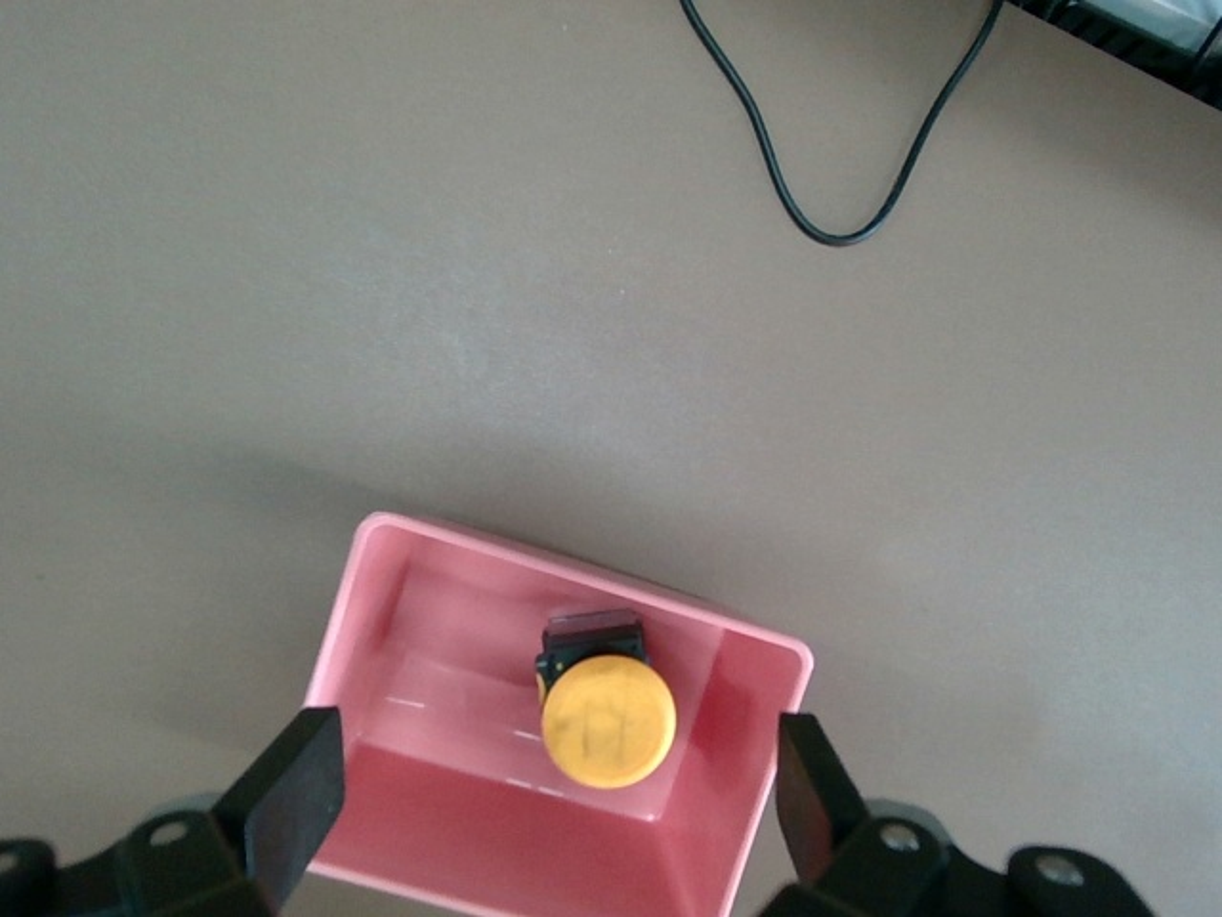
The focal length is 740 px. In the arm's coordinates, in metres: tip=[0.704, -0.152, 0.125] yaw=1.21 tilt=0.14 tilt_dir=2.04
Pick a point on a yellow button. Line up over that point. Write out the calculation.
Yellow button: at (608, 721)
Going straight down, the gripper lands at: (556, 631)
Offset right in the image ~ 0.013 m
Offset up in the image ~ -0.015 m
Image right, in the arm's axes = (cos(yaw), sin(yaw)) = (cos(1.21), sin(1.21)) = (0.353, 0.936)
Image up, in the arm's axes = (-sin(yaw), cos(yaw)) = (-0.936, 0.353)
Move = offset right * image right + offset up * image up = 0.013 * (0.353, 0.936) + (-0.015) * (-0.936, 0.353) = (0.019, 0.007) m
Target = tip + move = (0.704, -0.152) + (0.019, 0.007) = (0.723, -0.145) m
Length of the move = sqrt(0.019**2 + 0.007**2) = 0.02025 m
Lined up before the move (within 0.02 m)? 0.02025 >= 0.02, so no
